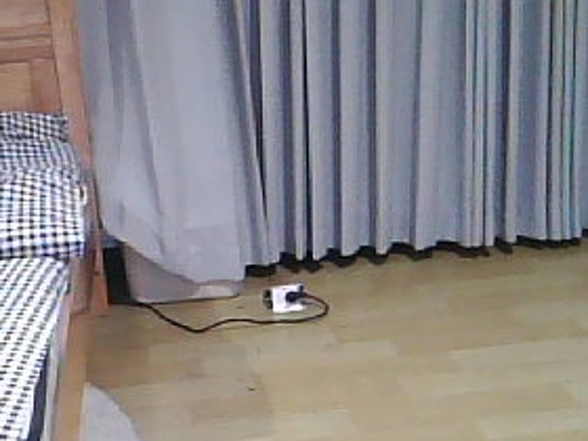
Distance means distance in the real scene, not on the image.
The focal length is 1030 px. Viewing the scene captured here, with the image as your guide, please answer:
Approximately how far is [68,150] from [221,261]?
0.609 meters

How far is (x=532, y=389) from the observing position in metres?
2.380

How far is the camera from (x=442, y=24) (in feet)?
10.313

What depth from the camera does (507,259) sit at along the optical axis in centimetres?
327.1

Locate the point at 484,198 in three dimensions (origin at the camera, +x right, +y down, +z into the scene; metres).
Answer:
(0.586, -0.065, 3.257)

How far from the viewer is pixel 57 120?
2.786 metres

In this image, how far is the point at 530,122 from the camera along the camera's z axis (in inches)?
128.11

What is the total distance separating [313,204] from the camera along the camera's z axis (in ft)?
10.418

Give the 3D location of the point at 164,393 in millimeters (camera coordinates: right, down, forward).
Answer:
(-267, 362, 2147)

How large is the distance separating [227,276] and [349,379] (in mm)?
667

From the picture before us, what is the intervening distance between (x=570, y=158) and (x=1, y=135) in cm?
170.7

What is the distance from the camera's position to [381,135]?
3.178m

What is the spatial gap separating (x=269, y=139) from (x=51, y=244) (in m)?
1.559

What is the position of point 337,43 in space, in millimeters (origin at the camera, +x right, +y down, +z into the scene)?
(127, -516, 3099)

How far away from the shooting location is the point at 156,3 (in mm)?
2872

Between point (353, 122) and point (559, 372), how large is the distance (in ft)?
3.454

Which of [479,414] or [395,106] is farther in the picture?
[395,106]

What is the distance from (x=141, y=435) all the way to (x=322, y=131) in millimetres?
1404

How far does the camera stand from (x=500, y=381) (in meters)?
2.426
